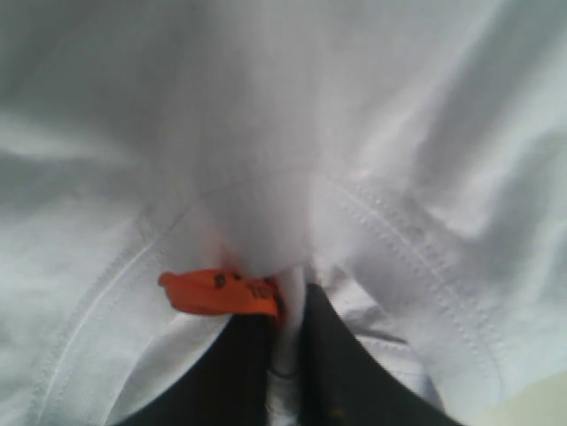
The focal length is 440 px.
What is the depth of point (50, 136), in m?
0.104
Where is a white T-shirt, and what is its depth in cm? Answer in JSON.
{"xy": [381, 138], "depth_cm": 11.1}
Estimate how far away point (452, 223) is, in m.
0.118
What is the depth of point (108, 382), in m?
0.121
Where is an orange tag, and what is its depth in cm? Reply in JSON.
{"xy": [209, 292], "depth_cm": 10.8}
